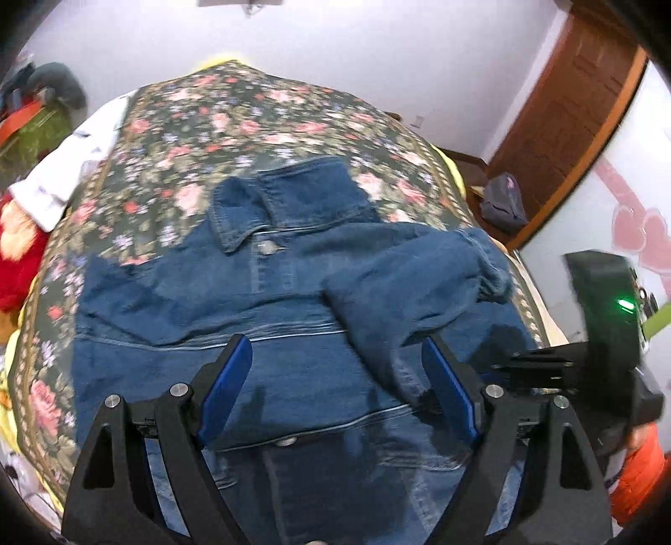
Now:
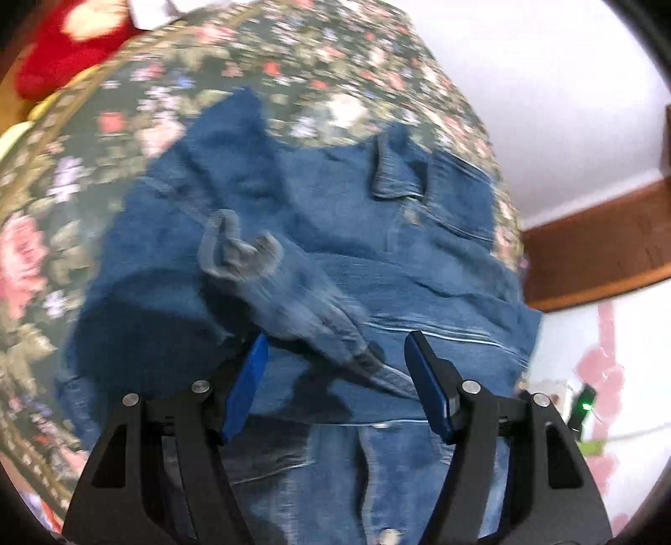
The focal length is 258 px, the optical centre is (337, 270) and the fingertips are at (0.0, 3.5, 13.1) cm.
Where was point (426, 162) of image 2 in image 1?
[260, 191]
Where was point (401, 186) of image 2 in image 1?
[240, 231]
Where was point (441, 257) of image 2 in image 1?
[318, 260]
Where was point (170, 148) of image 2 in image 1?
[77, 313]
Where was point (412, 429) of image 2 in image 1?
[323, 439]
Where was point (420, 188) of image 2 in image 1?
[265, 217]
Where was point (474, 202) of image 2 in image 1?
[326, 189]
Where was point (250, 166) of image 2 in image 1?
[119, 295]
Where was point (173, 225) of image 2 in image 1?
[96, 352]
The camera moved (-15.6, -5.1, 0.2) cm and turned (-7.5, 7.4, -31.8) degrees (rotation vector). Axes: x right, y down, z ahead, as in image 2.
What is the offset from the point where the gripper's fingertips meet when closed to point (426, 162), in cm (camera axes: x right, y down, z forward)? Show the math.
Same point in image 1: (260, 191)
Lens distortion: too large to triangulate
Depth by eye ~ 26.3 cm
Right of the camera ~ 10.1 cm
Down from the camera ~ -12.3 cm
Offset = (right, down, depth) - fingertips = (10.1, -12.3, 26.3) - (0.0, 3.5, 13.1) = (10.1, -15.8, 13.2) cm
Would closing now pinch that exact spot? no
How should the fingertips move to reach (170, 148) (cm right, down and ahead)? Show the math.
Same point in image 1: (77, 313)
Lens distortion: too large to triangulate
Depth by eye ~ 11.2 cm
Right of the camera ~ -9.5 cm
Down from the camera ~ -7.0 cm
Offset = (right, down, depth) - fingertips = (-9.5, -7.0, 11.2) - (0.0, 3.5, 13.1) = (-9.5, -10.5, -1.9) cm
Would closing now pinch that exact spot? no
